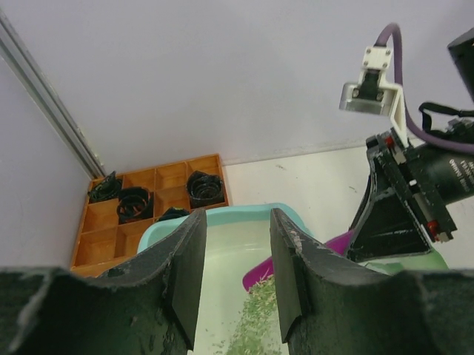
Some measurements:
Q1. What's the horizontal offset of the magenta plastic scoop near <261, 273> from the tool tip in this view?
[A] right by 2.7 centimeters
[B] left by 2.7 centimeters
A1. A

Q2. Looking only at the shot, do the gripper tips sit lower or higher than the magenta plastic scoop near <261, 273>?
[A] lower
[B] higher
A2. B

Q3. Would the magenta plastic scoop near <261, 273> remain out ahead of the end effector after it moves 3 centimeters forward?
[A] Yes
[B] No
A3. A

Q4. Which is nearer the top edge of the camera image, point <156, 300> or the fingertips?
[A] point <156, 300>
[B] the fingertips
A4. B

